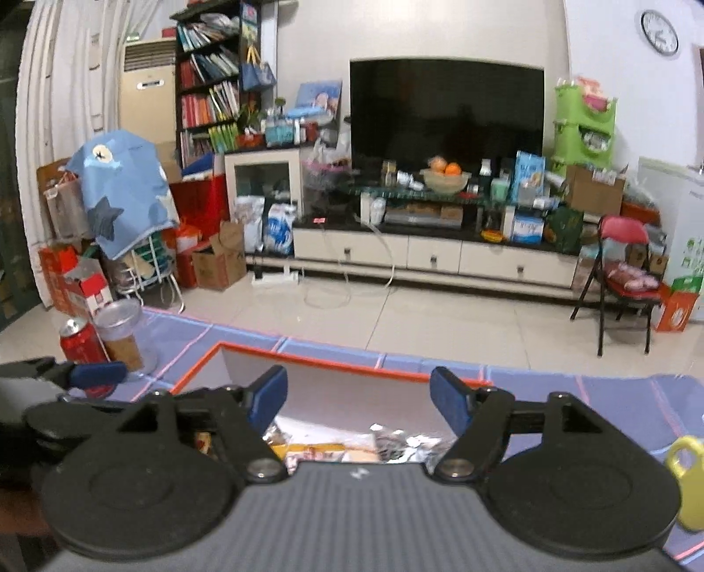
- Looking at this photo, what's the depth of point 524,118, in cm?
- Around 134.6 centimetres.
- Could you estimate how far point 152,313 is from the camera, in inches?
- Roughly 23.4 inches.
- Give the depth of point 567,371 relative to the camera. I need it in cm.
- Somewhere near 101.7 centimetres.
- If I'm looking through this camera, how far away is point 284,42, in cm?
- I'd say 176.8 centimetres.
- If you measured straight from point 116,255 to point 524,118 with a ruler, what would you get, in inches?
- It's about 79.3 inches.
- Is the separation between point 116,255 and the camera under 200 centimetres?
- Yes
